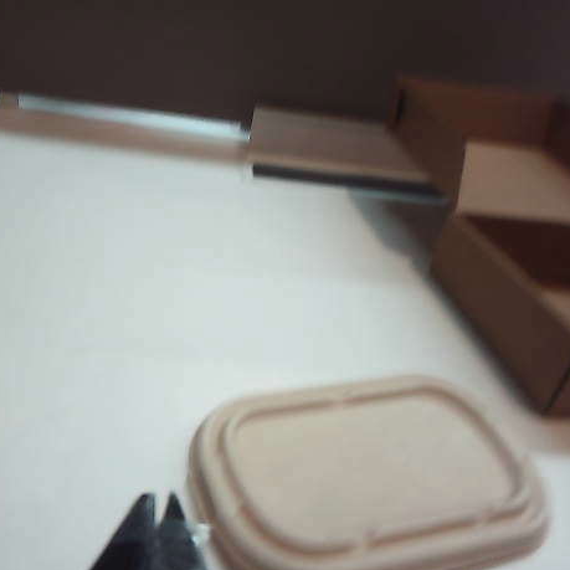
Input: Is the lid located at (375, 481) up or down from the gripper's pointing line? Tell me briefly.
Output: Go down.
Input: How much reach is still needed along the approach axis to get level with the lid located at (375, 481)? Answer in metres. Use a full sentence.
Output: Along the gripper's pointing direction, the lid located at (375, 481) lies ahead of the fingertips by 0.141 metres.
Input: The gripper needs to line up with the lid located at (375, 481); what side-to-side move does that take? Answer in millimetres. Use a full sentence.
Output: The lateral offset of the lid located at (375, 481) from the gripper fingertips is 90 millimetres to the right.
